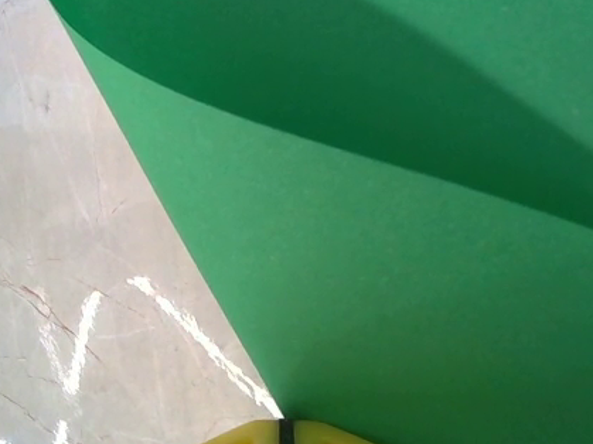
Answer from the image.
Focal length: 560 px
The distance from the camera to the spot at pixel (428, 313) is 68 millimetres.
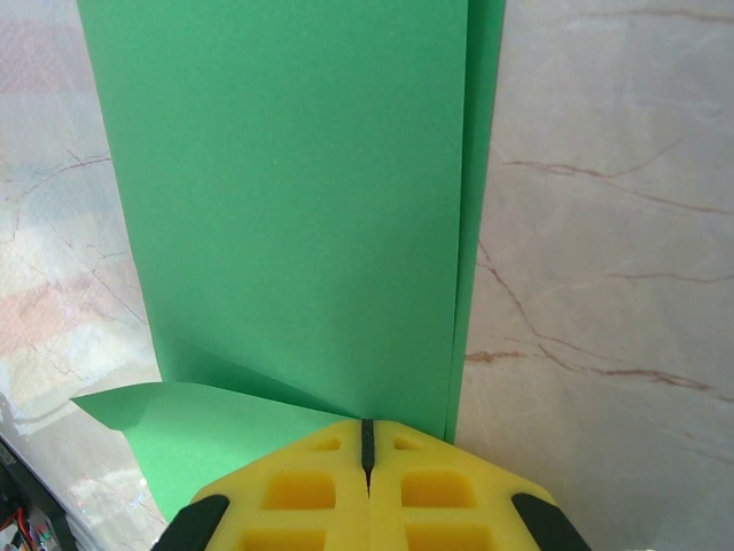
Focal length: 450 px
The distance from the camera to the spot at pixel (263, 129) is 82 millimetres.
